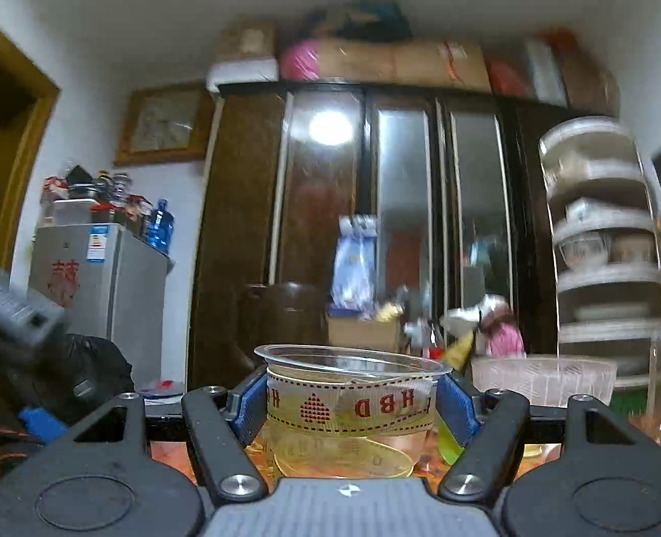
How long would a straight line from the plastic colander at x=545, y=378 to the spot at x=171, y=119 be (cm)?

roughly 243 centimetres

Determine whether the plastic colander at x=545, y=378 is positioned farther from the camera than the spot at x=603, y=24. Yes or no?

no

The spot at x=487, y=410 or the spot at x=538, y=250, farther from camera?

the spot at x=538, y=250

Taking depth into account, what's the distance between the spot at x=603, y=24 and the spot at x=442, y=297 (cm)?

roughly 178 centimetres

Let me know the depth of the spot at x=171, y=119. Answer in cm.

roughly 216 centimetres

